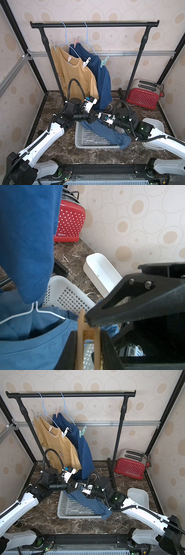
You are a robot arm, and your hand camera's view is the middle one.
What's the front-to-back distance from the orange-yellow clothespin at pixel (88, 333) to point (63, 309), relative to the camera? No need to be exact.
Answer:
288mm
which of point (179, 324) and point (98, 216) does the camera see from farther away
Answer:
Point (98, 216)
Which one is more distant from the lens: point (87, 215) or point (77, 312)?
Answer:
Point (87, 215)
